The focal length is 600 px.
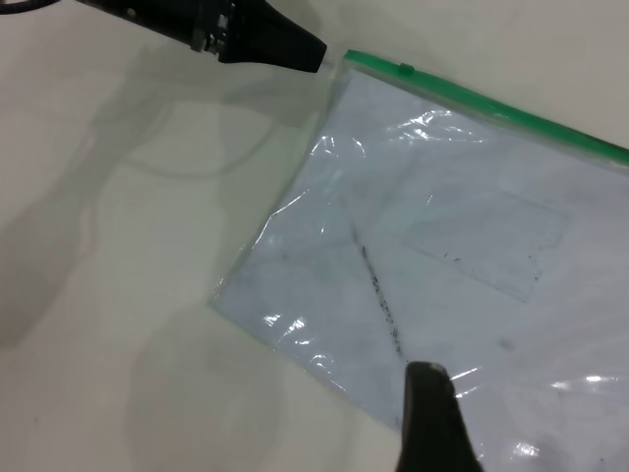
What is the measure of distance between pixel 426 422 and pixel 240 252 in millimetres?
314

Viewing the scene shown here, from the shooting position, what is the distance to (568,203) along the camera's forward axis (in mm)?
340

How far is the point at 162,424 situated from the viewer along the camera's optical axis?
39.2 cm

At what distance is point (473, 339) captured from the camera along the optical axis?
339mm

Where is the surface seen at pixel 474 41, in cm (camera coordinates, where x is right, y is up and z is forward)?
(10.5, 12.7, 38.3)

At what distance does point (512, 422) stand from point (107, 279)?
287 millimetres

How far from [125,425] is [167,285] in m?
0.10

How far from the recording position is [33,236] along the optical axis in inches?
18.32

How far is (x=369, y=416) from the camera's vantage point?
0.35 m

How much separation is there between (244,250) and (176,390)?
10.2 centimetres

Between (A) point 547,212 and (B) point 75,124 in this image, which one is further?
(B) point 75,124

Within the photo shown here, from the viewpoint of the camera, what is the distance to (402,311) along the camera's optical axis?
0.36 m

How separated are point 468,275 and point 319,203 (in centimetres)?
10.4

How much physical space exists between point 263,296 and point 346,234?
6.8cm

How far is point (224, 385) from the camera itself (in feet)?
1.26

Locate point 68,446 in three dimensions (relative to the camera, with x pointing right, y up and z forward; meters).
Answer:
(-0.164, -0.140, 0.411)

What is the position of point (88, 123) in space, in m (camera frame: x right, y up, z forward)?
(-0.171, 0.092, 0.468)

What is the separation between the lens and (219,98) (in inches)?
17.05

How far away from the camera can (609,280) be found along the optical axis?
1.069 feet
